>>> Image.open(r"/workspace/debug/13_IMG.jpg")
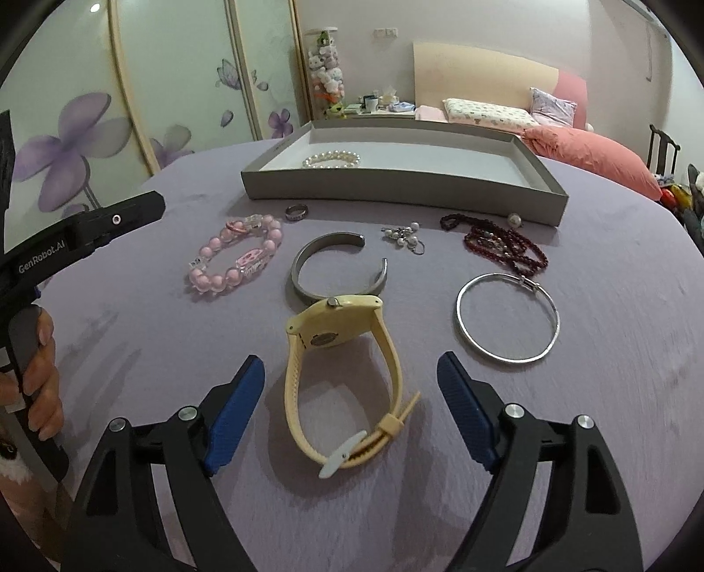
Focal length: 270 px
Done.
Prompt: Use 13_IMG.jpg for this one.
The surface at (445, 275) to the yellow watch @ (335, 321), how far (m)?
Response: 0.089

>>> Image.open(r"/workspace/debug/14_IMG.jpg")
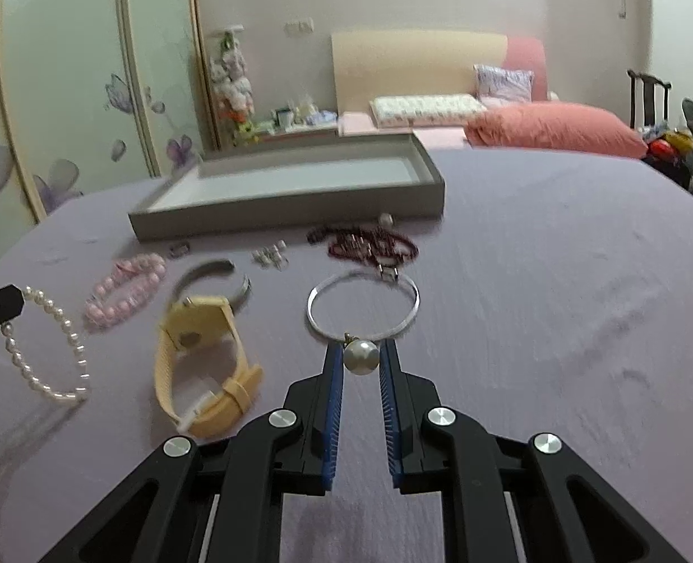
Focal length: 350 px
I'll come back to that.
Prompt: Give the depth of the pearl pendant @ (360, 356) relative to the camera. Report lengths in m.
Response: 0.116

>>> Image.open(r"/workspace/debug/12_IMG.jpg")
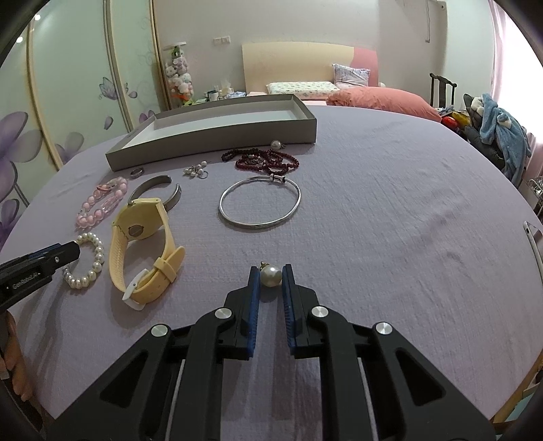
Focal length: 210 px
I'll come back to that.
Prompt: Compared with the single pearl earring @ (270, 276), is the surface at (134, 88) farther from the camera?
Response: yes

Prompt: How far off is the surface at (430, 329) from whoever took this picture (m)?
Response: 0.087

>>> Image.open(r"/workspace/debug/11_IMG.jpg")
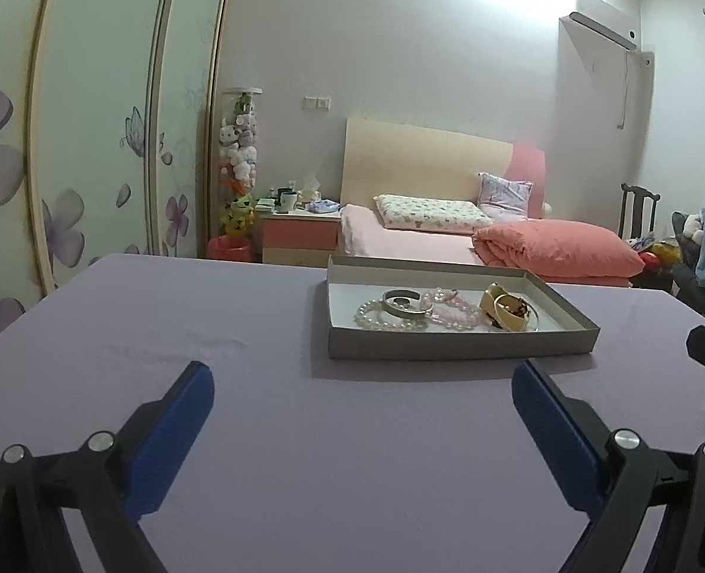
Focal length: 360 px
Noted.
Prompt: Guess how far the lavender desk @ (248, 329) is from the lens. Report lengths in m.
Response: 0.381

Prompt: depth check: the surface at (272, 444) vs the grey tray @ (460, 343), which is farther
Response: grey tray @ (460, 343)

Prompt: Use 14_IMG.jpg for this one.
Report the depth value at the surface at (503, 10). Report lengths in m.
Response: 1.617

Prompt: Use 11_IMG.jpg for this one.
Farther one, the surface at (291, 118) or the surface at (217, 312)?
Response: surface at (291, 118)

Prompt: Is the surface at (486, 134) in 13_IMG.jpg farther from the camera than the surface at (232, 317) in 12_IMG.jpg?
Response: yes

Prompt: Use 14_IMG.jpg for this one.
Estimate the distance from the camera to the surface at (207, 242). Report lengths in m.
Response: 0.311

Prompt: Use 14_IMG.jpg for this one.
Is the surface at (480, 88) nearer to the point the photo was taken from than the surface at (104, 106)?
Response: no

